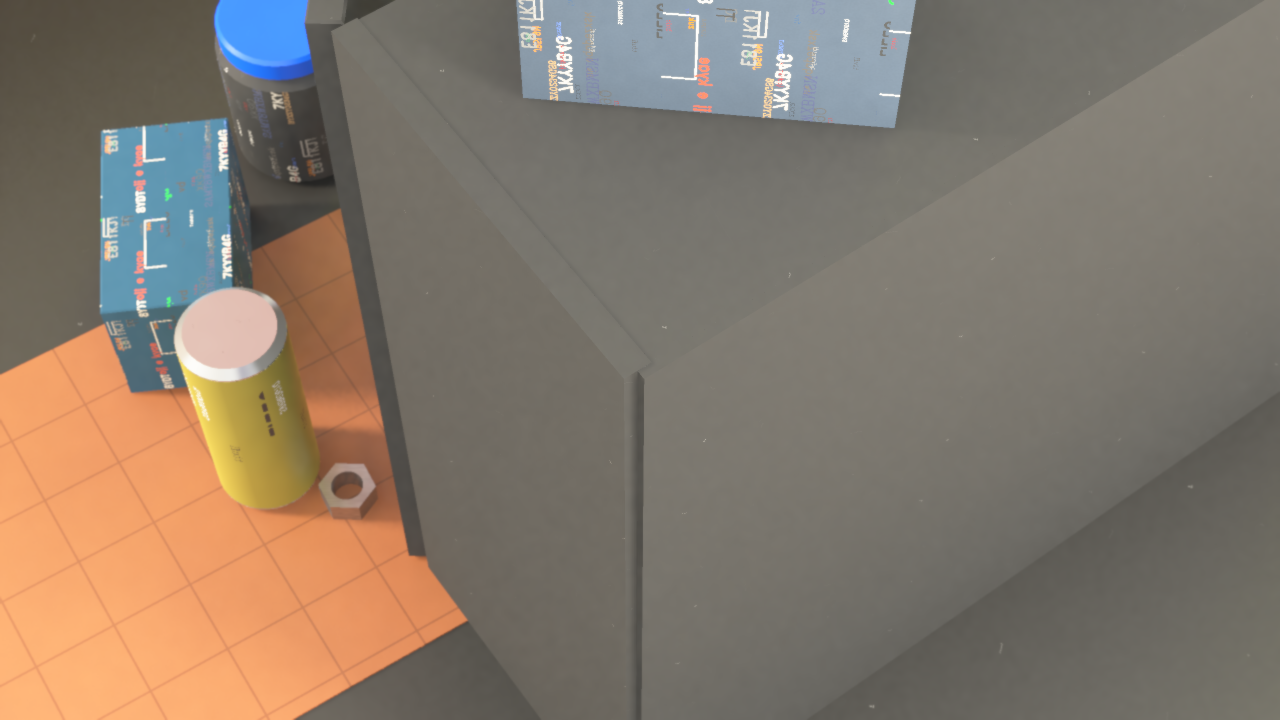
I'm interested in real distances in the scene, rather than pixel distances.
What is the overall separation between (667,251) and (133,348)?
497mm

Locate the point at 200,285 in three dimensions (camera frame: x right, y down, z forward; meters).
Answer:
(-0.224, -0.038, 1.077)

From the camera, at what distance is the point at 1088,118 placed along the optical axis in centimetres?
72.1

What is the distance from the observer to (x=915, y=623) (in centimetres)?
103.0

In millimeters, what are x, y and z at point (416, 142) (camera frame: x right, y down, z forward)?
(-76, -74, 714)

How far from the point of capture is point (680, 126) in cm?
71.0

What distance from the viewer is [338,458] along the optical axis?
43.80 inches

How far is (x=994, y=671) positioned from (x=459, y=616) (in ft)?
0.882

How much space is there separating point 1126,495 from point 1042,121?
431mm

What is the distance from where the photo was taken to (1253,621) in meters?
1.065

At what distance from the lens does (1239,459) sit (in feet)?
3.658

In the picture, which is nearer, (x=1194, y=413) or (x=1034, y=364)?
(x=1034, y=364)

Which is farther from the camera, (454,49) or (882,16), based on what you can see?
(454,49)

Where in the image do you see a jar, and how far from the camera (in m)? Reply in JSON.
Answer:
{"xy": [272, 87], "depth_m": 1.137}

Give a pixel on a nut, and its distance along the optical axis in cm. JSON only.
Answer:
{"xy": [341, 479], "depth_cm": 109.8}

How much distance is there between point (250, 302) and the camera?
1.004 m

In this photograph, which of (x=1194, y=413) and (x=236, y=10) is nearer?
(x=1194, y=413)

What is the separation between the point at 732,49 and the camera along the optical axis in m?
0.684

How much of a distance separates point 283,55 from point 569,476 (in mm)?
445
